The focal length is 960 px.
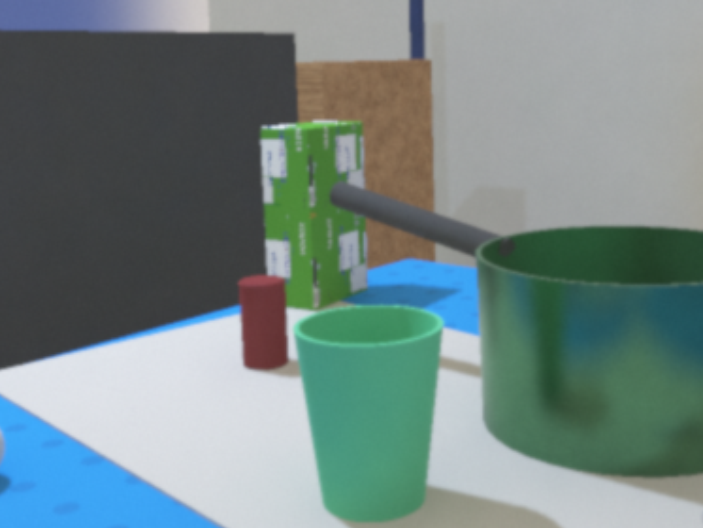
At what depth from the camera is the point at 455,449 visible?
613mm

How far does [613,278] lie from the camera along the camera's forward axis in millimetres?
729

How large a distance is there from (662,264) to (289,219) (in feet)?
1.270

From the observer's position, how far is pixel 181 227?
119.3 centimetres

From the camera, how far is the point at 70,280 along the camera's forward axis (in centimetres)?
109.1

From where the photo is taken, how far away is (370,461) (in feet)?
1.681

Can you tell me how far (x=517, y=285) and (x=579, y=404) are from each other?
7.8 centimetres

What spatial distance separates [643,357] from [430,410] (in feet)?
0.417

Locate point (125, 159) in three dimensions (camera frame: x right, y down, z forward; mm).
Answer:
(-260, -121, 1121)

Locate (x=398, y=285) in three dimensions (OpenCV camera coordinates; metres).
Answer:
(0.052, 0.024, 1.067)

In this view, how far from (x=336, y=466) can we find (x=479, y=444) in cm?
13.4

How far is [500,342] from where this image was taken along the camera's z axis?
1.974ft

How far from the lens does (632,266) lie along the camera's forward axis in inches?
28.47

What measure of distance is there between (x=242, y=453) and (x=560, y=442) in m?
0.200

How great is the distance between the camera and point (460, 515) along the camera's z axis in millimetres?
526

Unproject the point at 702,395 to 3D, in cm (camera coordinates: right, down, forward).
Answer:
(20.2, 7.6, 54.8)

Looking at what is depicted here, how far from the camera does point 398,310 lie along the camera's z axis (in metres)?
0.565
